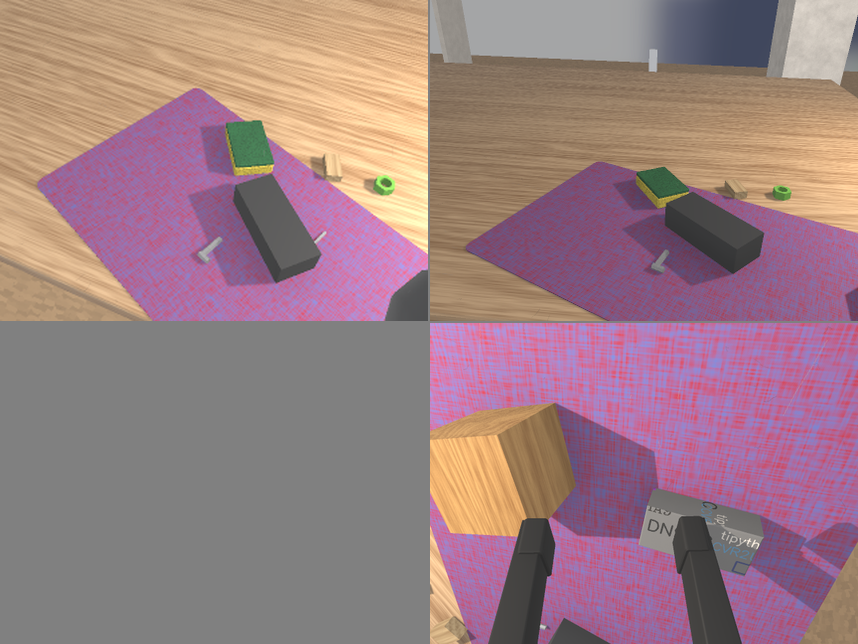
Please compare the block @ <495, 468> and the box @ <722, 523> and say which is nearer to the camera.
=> The block is closest.
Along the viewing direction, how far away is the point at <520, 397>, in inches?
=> That's 6.9 inches.
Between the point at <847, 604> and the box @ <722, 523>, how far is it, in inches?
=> roughly 44.0 inches
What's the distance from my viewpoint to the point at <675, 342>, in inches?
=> 5.8 inches or so.
